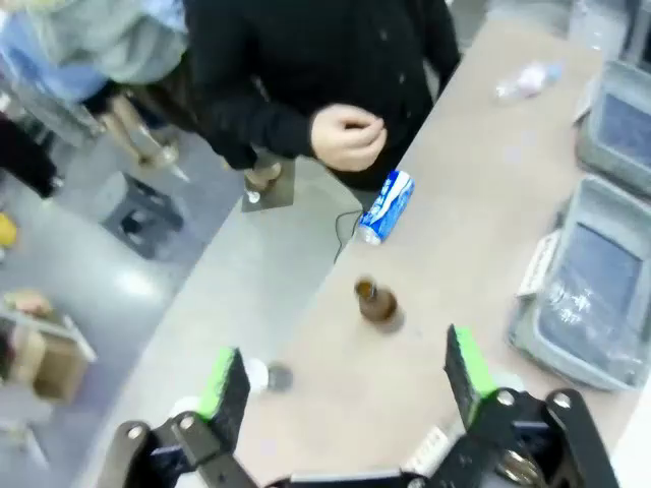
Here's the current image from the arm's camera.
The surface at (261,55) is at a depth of 569 millimeters.
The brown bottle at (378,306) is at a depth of 459 millimeters.
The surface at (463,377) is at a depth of 114 millimeters.
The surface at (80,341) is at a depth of 1850 millimeters.
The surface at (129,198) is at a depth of 1666 millimeters.
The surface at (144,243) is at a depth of 1975 millimeters.
